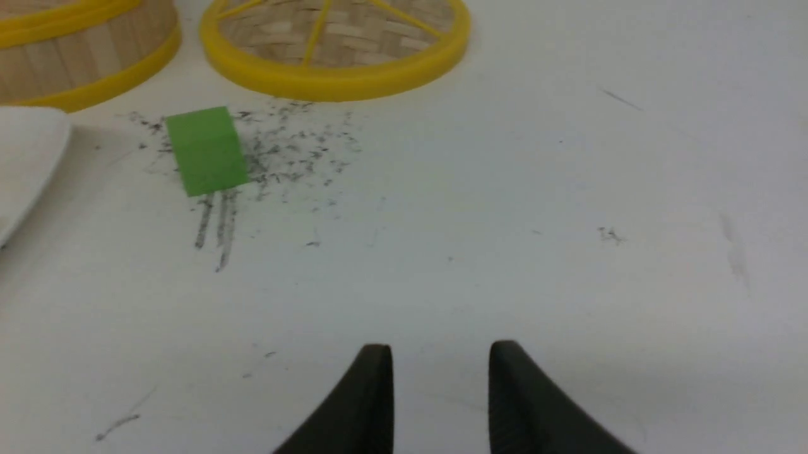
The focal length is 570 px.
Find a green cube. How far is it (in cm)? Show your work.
Pixel: (203, 134)
Opposite edges: (196, 111), (218, 190)
Span in the image = sqrt((218 - 196)**2 + (190 - 111)**2) = 82 px
Actual span ~ 4.7 cm
Depth = focal length * actual span / span in the image = 570 * 4.7 / 82 = 32.7 cm
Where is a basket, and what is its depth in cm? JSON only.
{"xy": [85, 48], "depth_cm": 38.8}
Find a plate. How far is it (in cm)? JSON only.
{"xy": [35, 127], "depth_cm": 34.9}
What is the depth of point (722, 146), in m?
0.393
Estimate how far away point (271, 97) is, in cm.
42.2
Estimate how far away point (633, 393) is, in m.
0.250
